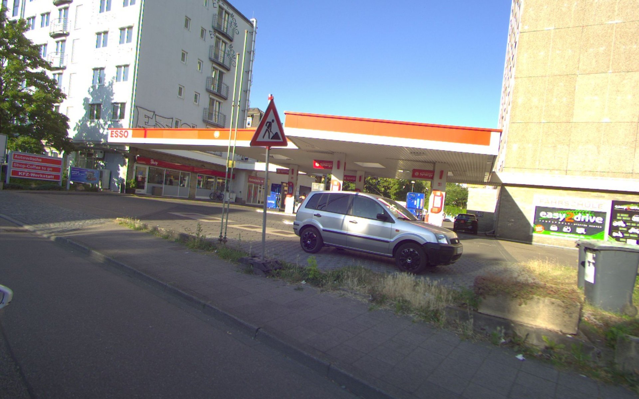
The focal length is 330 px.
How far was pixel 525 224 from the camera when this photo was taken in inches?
803

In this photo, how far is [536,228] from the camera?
2012cm

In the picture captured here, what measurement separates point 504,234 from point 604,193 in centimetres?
555

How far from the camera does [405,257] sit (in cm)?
655

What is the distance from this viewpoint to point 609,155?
1867 cm

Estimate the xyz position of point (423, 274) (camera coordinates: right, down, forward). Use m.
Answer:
(2.09, 1.30, 6.70)

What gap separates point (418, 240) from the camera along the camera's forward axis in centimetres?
641

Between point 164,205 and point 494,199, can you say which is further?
point 494,199

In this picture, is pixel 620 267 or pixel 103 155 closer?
pixel 620 267

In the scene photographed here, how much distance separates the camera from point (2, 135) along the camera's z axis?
18704mm

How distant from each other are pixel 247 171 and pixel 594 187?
2841cm

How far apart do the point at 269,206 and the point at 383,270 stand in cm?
1813

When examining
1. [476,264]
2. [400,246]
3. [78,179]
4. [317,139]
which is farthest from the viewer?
[78,179]

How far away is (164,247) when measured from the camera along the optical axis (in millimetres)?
7613

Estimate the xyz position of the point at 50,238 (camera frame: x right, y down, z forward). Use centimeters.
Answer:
(-647, 70, 785)

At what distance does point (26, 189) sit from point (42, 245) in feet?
54.7

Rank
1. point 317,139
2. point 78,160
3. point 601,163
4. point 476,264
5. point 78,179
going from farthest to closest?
1. point 78,160
2. point 78,179
3. point 601,163
4. point 317,139
5. point 476,264

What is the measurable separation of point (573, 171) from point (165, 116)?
28.9 m

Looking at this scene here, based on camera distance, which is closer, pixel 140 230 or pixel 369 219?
pixel 369 219

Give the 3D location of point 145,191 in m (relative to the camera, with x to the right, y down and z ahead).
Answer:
(-13.75, -1.28, 25.79)

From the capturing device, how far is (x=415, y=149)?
12844mm

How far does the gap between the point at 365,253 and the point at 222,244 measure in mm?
3249

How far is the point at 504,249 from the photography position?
15.1 metres
